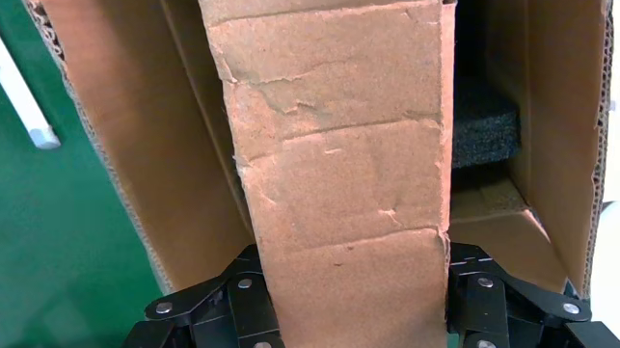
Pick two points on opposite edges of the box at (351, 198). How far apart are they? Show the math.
True span ≈ 27.9 cm
Opposite edges: (121, 198), (600, 198)
Span in pixels = 600 - 121 = 479 px
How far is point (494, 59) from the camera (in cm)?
42.8
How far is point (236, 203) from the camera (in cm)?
41.9
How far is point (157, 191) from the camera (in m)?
0.292
